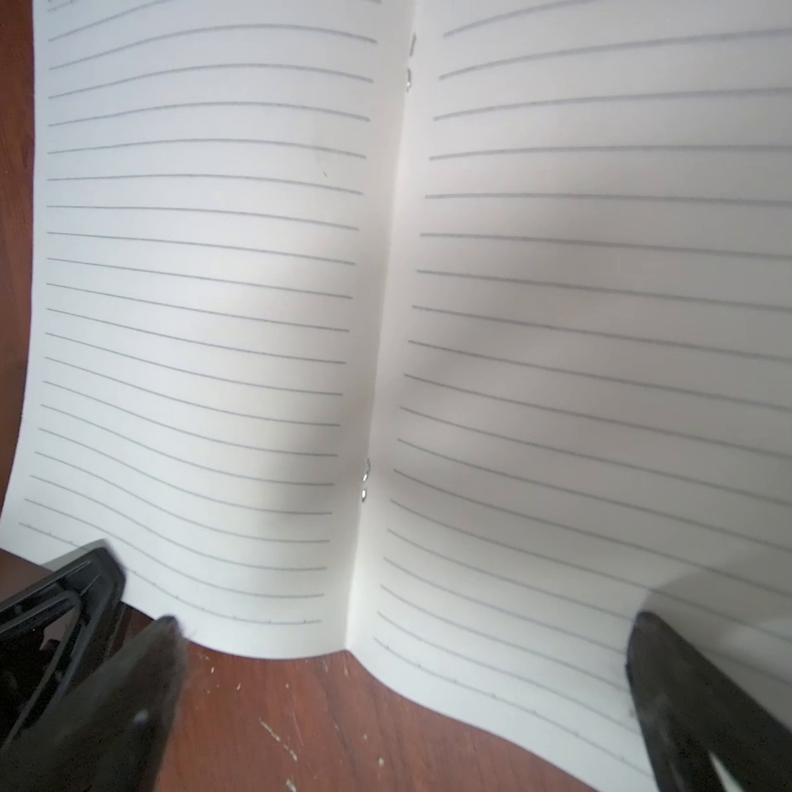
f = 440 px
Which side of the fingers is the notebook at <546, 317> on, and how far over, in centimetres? right 3.0
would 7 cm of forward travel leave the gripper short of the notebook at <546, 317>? no
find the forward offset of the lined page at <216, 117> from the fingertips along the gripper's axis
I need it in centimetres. 8.5
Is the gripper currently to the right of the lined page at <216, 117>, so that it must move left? yes
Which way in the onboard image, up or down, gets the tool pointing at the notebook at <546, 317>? up
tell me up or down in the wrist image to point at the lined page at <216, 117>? up
